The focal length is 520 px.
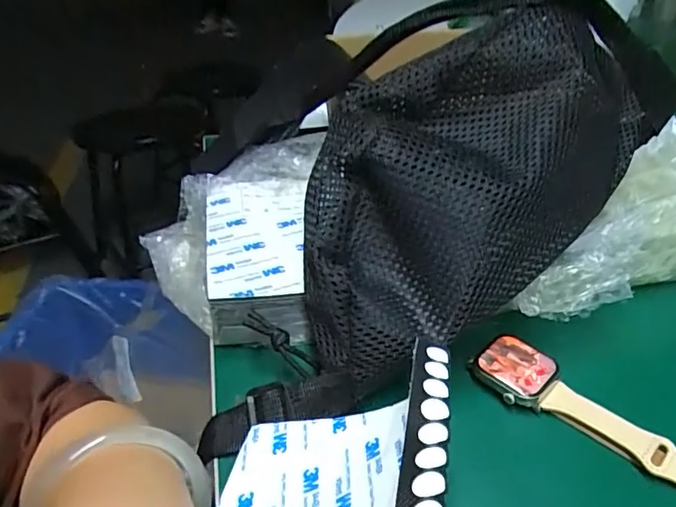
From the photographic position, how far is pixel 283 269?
30.2 cm

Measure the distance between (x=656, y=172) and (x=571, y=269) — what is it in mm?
126

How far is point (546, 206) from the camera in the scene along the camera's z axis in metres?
0.252

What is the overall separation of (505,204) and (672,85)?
0.177 metres

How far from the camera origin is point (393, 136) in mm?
233

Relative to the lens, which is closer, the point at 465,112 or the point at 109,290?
the point at 465,112

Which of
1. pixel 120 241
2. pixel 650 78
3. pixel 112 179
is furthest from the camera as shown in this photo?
pixel 120 241

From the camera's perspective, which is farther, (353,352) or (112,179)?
(112,179)

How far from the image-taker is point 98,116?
1302mm

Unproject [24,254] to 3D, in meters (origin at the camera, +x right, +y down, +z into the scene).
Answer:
(-0.824, 0.010, 1.531)

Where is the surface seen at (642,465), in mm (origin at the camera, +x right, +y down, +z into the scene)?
(140, 98, 218)

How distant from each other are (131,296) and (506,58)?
1.027 metres

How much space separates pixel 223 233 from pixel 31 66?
46.13 inches

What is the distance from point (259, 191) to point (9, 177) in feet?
4.198

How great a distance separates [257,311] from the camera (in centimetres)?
28.3

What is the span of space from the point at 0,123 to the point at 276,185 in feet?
4.217

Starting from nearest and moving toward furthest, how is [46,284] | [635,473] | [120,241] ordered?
[635,473] → [46,284] → [120,241]

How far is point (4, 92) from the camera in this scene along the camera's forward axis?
134.0 centimetres

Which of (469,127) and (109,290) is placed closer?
(469,127)

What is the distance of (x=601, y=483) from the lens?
0.218 m

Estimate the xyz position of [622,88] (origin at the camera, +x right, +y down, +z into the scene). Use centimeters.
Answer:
(18.2, -10.5, 32.0)

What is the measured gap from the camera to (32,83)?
4.274 ft

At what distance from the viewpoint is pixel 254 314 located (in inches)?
11.13
